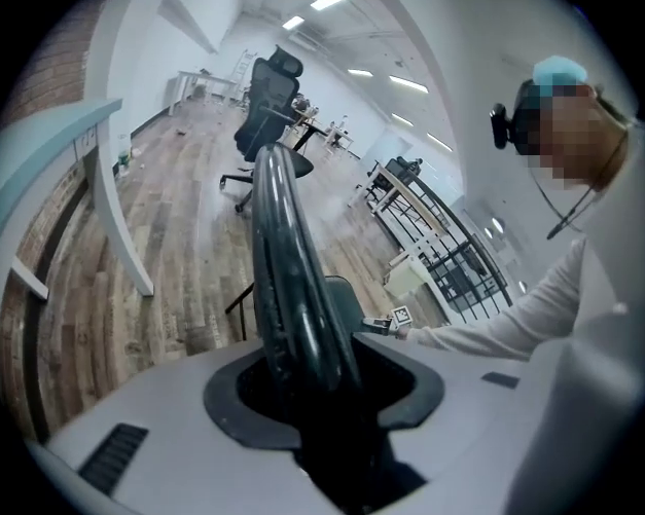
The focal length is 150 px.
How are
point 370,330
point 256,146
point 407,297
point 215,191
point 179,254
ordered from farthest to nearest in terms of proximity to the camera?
point 407,297, point 215,191, point 256,146, point 179,254, point 370,330

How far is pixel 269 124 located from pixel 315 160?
2.630m

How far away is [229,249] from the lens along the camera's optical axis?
894 millimetres

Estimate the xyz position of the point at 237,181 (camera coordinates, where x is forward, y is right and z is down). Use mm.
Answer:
(1321, -836, -745)

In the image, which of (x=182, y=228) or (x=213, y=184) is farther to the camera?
(x=213, y=184)

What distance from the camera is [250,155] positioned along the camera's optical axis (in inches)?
34.18

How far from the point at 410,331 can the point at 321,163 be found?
11.956 ft

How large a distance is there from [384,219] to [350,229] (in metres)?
1.208

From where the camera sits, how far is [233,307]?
0.671 metres

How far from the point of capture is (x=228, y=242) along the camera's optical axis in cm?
91.9

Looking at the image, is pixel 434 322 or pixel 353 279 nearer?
pixel 353 279

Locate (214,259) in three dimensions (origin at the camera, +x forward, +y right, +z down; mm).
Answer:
(799, -627, 12)

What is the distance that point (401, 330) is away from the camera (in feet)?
1.648

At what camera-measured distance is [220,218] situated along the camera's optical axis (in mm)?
986

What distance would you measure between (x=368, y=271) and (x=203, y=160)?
211.7 centimetres

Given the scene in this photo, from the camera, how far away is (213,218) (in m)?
0.951

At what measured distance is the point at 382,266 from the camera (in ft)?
5.910

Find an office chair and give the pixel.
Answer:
(265, 108)
